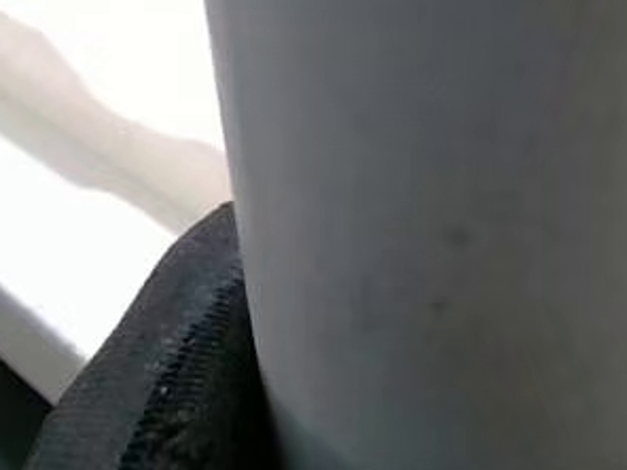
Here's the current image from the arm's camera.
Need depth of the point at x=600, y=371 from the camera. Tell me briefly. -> Looks like 55 millimetres.
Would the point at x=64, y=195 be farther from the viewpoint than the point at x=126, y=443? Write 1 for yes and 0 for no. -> 1
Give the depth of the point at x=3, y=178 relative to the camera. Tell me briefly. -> 186 millimetres from the camera.
